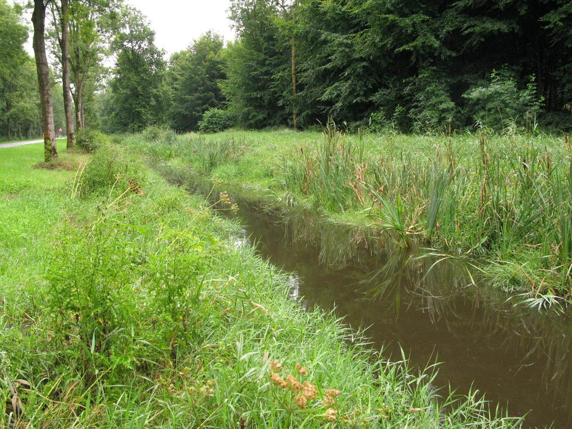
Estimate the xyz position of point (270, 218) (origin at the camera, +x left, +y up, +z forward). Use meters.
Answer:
(0.31, -0.07, 7.43)

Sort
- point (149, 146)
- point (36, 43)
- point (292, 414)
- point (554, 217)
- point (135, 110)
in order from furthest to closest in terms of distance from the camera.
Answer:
point (135, 110) → point (149, 146) → point (36, 43) → point (554, 217) → point (292, 414)

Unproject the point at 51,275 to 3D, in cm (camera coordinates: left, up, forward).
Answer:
(114, -30, 183)

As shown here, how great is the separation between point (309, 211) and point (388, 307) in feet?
13.5

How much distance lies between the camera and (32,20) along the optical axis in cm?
980

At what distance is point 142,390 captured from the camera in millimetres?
1914

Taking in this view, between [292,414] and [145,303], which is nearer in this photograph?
[292,414]

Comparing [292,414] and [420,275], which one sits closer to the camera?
[292,414]

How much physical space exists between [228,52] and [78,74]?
15.9 m

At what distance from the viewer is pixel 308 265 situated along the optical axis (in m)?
4.78

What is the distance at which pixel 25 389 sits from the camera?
1680 mm

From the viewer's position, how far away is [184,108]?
41562mm

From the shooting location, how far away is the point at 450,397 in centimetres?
230

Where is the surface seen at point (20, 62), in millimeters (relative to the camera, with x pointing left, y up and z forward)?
(15454, 8866, 21875)

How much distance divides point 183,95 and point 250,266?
136 ft

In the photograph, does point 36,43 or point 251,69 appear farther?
point 251,69

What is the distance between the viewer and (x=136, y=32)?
124 ft

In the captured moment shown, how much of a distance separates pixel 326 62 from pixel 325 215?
1882cm

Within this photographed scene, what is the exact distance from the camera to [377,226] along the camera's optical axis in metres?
5.99

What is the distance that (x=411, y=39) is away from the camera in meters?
17.0

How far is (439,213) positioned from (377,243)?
37.7 inches

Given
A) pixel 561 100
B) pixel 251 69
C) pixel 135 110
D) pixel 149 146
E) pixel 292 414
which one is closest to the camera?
pixel 292 414

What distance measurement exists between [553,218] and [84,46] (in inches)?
822
